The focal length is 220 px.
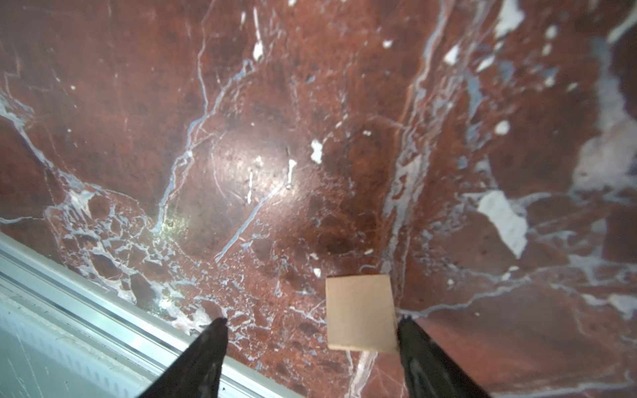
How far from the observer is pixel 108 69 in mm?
102

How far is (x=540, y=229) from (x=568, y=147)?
0.03m

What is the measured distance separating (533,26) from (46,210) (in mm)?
262

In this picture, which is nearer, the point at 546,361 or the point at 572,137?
the point at 572,137

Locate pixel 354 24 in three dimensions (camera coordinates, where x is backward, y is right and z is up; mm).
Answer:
(-73, 15, 54)

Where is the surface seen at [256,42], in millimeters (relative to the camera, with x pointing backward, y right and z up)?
(-83, -20, 55)

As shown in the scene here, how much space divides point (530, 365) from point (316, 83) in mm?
147

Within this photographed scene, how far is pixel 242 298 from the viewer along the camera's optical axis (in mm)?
131

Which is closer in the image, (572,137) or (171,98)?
(572,137)

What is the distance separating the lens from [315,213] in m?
0.10

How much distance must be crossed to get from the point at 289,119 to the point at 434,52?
53 mm

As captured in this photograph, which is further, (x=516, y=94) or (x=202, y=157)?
(x=202, y=157)

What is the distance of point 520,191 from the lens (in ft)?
0.26

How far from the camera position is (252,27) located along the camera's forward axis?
8.1 cm

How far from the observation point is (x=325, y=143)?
0.09 meters

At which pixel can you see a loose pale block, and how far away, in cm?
(360, 313), 9.5 cm

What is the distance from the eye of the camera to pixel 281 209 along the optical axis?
104 millimetres

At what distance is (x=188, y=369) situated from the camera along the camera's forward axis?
0.07m
